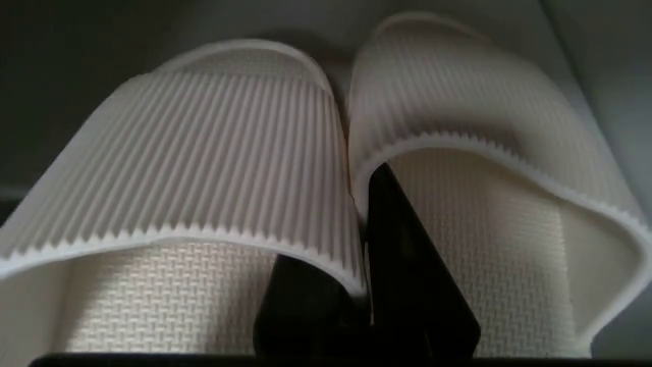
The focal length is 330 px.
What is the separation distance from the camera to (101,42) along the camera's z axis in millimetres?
218

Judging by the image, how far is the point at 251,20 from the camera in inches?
9.17

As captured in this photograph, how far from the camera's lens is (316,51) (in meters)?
0.228

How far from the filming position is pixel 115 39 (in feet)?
0.721

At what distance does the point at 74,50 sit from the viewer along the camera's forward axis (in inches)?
8.41

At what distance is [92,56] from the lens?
0.213 metres

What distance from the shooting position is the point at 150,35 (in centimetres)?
22.4
